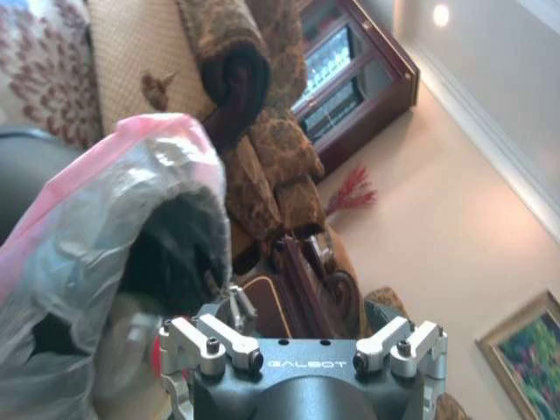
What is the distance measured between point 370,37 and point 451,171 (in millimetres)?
1315

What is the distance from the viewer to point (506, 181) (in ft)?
7.645

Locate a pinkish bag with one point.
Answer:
(105, 201)

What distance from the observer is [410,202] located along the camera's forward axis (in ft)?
8.358

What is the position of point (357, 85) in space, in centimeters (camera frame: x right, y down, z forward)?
(74.7, -96.5, 285.5)

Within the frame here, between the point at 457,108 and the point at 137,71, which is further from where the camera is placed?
the point at 457,108

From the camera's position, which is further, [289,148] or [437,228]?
[437,228]

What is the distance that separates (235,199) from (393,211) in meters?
1.822

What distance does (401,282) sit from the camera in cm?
222.6

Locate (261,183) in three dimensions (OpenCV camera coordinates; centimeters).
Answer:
(-10.1, -10.1, 129.2)

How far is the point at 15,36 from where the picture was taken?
0.901 metres

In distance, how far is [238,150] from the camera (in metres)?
1.123

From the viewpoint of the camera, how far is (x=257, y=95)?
38.38 inches

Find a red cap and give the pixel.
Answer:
(157, 357)

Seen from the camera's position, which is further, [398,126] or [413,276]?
[398,126]

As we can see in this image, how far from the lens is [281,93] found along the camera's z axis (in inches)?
70.27

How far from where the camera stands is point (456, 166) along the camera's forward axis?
2545 mm

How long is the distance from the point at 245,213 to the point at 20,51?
836 millimetres

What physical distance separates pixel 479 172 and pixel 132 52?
267.6 centimetres
